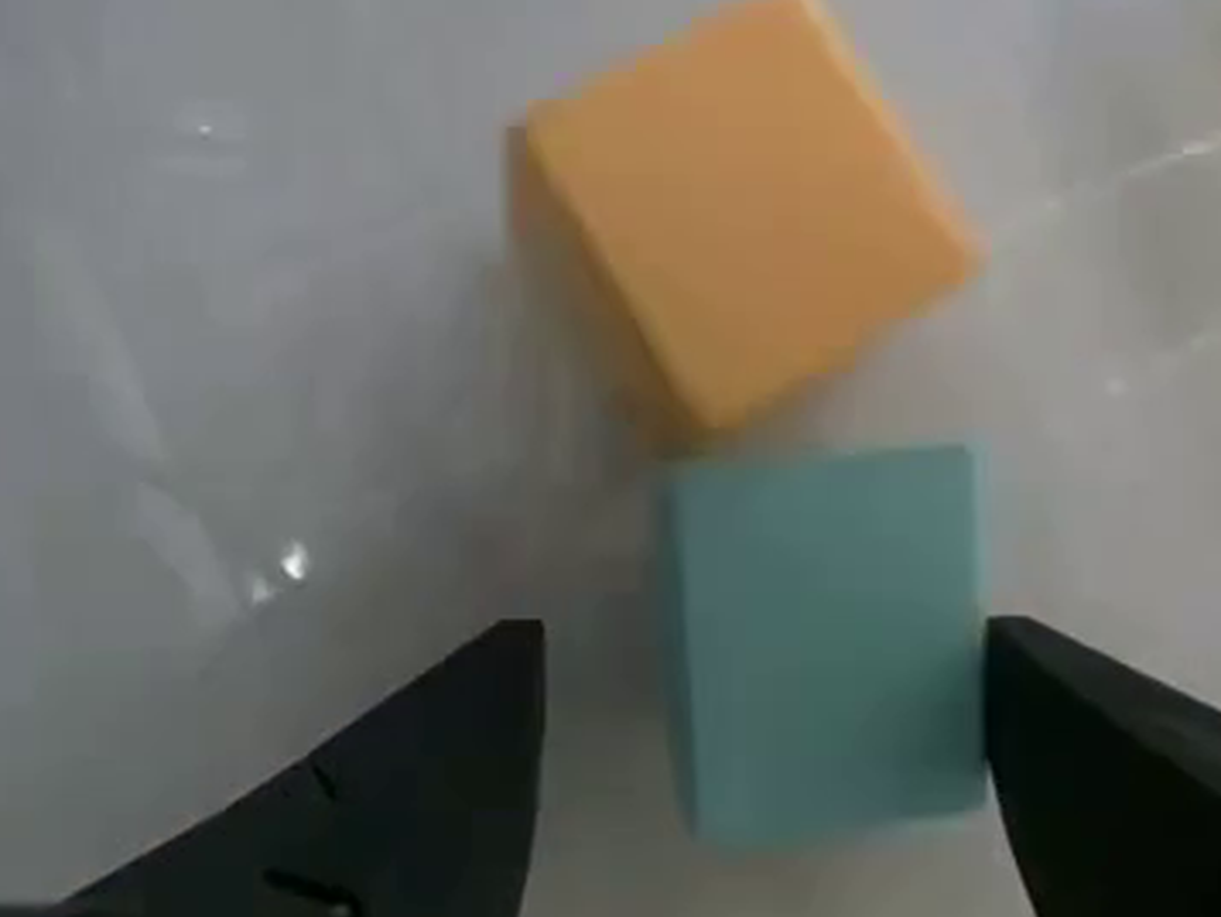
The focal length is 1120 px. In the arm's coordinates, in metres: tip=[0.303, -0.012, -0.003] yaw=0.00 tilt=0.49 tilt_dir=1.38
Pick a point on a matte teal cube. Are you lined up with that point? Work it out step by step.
Matte teal cube: at (819, 634)
Spot straight below the gripper: (791, 676)
Offset right in the picture ~ 0.000 m
Offset up in the picture ~ 0.004 m
Picture right, in the arm's axes = (cos(yaw), sin(yaw)) = (cos(0.00), sin(0.00)) = (1.000, 0.000)
Picture up, in the arm's axes = (-sin(yaw), cos(yaw)) = (0.000, 1.000)
Move = offset right * picture right + offset up * picture up = 0.000 * (1.000, 0.000) + 0.004 * (0.000, 1.000) = (0.000, 0.004) m
Goal = tip + move = (0.303, -0.012) + (0.000, 0.004) = (0.303, -0.008) m
Length of the move = sqrt(0.000**2 + 0.004**2) = 0.004 m
Lined up (within 0.02 m)? 0.004 < 0.02, so yes
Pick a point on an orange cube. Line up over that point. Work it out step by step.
Orange cube: at (743, 203)
Spot straight below the gripper: (791, 676)
Offset right in the picture ~ -0.009 m
Offset up in the picture ~ 0.036 m
Picture right, in the arm's axes = (cos(yaw), sin(yaw)) = (cos(0.00), sin(0.00)) = (1.000, 0.000)
Picture up, in the arm's axes = (-sin(yaw), cos(yaw)) = (0.000, 1.000)
Move = offset right * picture right + offset up * picture up = -0.009 * (1.000, 0.000) + 0.036 * (0.000, 1.000) = (-0.009, 0.036) m
Goal = tip + move = (0.303, -0.012) + (-0.009, 0.036) = (0.294, 0.024) m
Length of the move = sqrt((-0.009)**2 + 0.036**2) = 0.037 m
Lined up to begin with (within 0.02 m)? 0.037 >= 0.02, so no
